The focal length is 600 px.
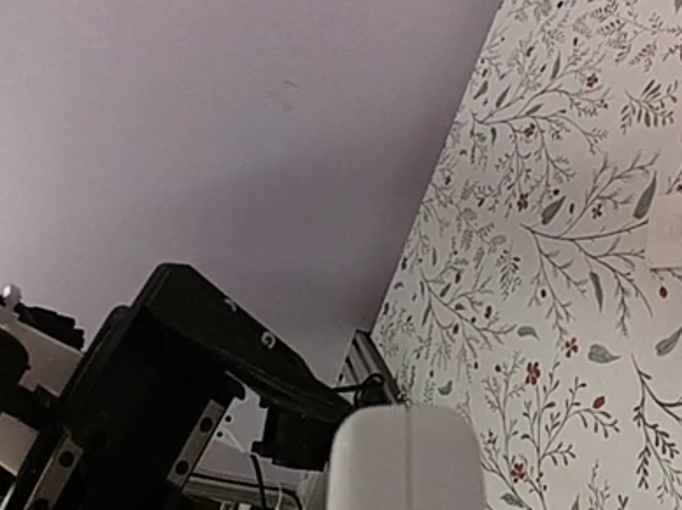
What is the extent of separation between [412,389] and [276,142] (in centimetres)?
35.1

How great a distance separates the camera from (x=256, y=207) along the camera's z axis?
773mm

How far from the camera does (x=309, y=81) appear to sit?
73.6 cm

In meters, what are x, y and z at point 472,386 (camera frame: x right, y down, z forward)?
(0.117, 0.117, 0.518)

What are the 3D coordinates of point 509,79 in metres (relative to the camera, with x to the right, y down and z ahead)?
(0.178, -0.193, 0.614)

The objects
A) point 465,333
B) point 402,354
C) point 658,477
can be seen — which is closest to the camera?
point 658,477

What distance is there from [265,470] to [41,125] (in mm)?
600

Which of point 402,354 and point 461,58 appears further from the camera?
point 461,58

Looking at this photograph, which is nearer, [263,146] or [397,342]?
[397,342]

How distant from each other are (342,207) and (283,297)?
14.7 cm

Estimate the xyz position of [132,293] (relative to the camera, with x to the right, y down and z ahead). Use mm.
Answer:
(-283, 48, 780)

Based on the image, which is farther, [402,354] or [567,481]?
[402,354]

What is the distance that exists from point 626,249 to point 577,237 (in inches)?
2.30

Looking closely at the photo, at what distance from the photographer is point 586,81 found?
1.551ft

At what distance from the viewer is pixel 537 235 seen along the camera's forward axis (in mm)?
485

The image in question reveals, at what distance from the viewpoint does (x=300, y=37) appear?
0.72m

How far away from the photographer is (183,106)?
720mm

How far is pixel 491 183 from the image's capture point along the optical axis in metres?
0.59

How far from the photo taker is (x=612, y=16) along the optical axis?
1.490ft

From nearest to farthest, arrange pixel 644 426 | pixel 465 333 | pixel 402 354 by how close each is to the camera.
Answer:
pixel 644 426, pixel 465 333, pixel 402 354

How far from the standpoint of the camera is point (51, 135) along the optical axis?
0.70m

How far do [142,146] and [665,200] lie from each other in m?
0.61

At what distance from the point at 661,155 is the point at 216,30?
0.54m
